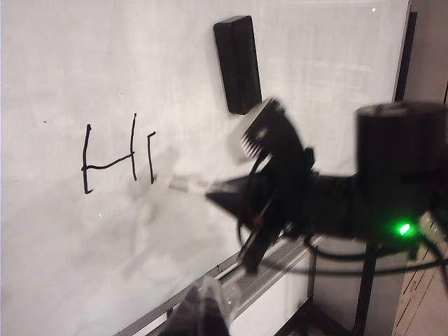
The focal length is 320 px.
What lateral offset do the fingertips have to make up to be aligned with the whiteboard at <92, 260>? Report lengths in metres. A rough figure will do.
Left by 0.15 m.
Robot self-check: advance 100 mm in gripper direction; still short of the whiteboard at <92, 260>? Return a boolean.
True
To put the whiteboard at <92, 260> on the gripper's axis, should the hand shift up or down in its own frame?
Down.
